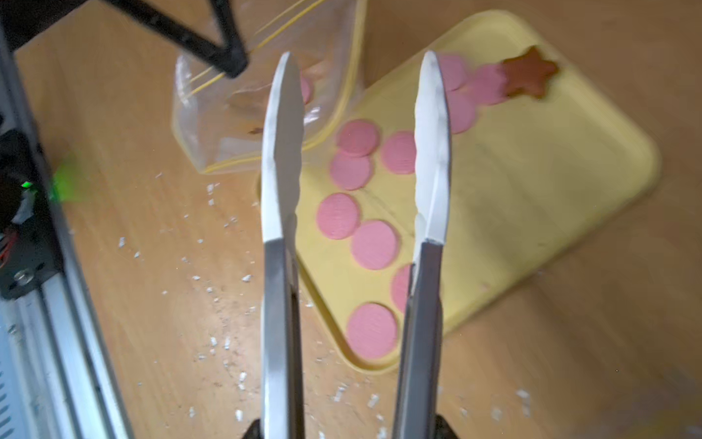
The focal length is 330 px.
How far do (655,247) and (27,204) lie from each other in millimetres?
609

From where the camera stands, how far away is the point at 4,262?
0.339 m

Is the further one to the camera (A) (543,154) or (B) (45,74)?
(B) (45,74)

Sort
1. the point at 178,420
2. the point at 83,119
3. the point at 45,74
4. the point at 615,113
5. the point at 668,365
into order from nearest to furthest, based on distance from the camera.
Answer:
the point at 668,365 → the point at 178,420 → the point at 615,113 → the point at 83,119 → the point at 45,74

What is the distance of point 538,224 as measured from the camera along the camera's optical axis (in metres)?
0.288

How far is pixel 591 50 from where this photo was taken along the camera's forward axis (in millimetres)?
336

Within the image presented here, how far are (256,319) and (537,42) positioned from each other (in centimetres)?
36.5

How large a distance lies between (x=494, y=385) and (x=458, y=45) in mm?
304

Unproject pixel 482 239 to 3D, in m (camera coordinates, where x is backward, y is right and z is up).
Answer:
(-0.291, 0.113, -0.017)

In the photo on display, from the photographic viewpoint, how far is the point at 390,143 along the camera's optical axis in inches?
13.04

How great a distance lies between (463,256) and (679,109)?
224 millimetres

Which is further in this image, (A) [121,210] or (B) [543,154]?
(A) [121,210]

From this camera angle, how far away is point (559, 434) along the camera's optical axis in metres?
0.238

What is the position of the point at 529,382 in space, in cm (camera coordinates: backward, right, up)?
(-25.2, 13.7, -11.8)

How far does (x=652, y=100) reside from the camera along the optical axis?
12.26 inches

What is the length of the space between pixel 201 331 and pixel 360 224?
0.177 meters

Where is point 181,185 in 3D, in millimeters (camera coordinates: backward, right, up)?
(-354, -184, 34)

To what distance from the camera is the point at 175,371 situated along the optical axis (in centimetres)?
29.1

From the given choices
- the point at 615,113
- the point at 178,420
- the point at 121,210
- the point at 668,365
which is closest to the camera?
the point at 668,365

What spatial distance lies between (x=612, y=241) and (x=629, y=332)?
2.64 inches

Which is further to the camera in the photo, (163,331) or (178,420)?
(163,331)

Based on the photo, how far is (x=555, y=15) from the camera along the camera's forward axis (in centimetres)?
35.4

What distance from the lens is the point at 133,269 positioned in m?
0.330
